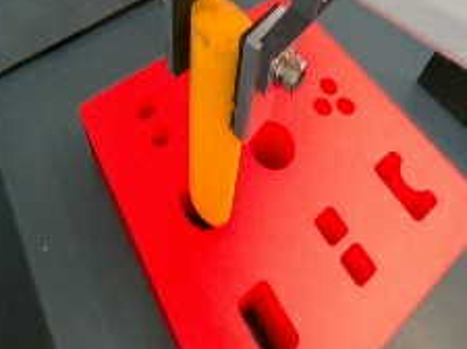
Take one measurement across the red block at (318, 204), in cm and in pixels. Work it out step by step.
True size ≈ 23.4 cm
Edge pixels: (148, 279), (437, 152)
Size in pixels = √((437 - 148)² + (279 - 152)²) = 316 px
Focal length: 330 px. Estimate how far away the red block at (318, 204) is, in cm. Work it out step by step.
Depth = focal length × true size / size in pixels = 330 × 23.4 / 316 = 24.4 cm
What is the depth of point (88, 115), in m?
0.261
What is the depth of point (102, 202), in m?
0.283
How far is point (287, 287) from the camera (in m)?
0.206
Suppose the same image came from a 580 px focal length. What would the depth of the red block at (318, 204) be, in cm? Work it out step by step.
Depth = focal length × true size / size in pixels = 580 × 23.4 / 316 = 42.9 cm
